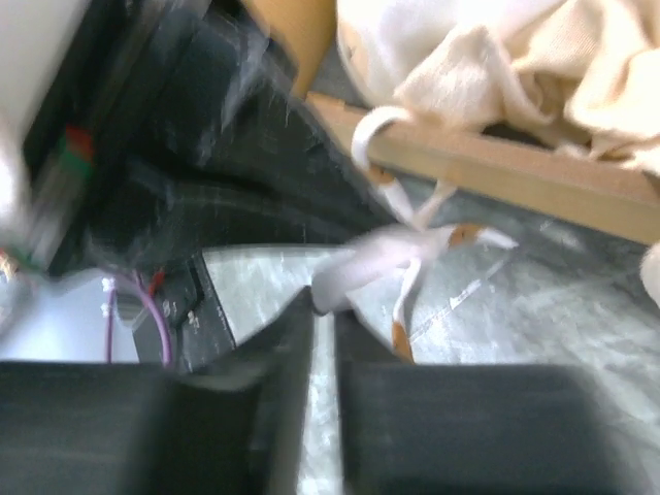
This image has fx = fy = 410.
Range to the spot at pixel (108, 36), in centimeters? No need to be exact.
~8 cm.
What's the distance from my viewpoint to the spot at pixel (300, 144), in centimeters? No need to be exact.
~10 cm.
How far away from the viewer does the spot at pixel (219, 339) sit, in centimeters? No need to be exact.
~36 cm.
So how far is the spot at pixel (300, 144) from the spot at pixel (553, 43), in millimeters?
~98 mm.
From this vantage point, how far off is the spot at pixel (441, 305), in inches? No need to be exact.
~10 in.
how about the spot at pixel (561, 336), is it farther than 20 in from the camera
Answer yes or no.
No.
